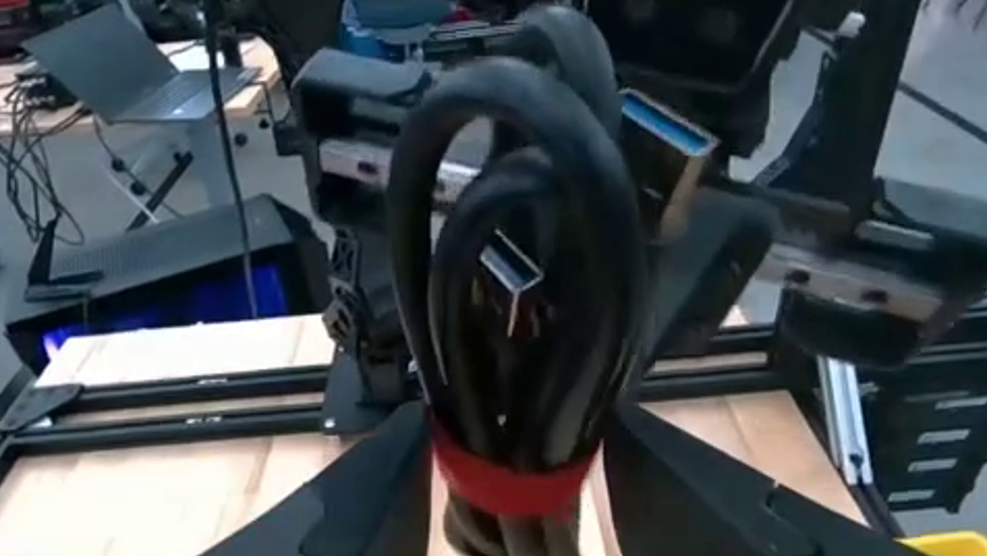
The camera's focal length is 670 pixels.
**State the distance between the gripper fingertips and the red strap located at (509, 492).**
1.0 centimeters.

